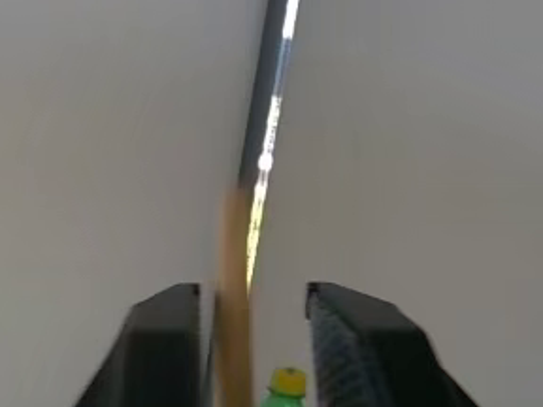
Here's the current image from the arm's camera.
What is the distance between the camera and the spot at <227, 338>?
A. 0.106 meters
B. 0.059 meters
A
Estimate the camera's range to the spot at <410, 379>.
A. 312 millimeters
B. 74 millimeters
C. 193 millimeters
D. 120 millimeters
B
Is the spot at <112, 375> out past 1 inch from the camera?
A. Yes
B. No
A
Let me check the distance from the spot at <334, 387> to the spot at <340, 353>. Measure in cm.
0.4 centimeters
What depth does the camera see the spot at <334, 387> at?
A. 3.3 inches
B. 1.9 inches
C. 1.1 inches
A
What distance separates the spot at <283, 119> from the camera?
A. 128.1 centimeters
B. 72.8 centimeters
B
